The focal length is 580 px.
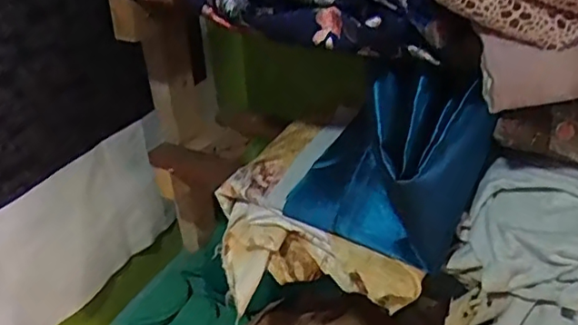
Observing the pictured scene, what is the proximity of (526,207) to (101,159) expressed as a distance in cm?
59.5

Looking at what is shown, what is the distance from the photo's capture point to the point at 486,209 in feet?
1.879

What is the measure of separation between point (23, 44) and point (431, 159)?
521 mm

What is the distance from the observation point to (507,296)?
54.5 centimetres

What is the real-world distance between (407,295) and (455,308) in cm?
6.0

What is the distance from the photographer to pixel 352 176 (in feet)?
2.062

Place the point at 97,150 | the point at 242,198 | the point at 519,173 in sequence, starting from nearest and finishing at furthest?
the point at 519,173
the point at 242,198
the point at 97,150

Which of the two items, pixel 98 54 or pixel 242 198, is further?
pixel 98 54

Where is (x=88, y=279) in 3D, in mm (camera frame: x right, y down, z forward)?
(-313, 182, 906)

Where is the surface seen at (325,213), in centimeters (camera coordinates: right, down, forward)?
(3.9, 5.5, 61.7)

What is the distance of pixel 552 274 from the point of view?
0.514 meters

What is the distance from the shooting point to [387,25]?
511mm

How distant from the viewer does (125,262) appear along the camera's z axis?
970 mm

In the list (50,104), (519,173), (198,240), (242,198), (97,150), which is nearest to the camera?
(519,173)

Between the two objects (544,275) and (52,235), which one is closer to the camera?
(544,275)

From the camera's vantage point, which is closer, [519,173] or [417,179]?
[417,179]

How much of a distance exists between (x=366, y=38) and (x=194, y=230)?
1.785 feet

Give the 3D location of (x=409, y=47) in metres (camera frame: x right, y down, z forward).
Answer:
(0.109, -0.104, 0.528)

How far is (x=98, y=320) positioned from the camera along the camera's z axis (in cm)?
94.5

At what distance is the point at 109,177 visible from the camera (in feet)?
2.900

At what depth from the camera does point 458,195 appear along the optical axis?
1.840 ft

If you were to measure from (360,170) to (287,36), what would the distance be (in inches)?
6.95

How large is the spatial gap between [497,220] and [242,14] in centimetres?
31.2
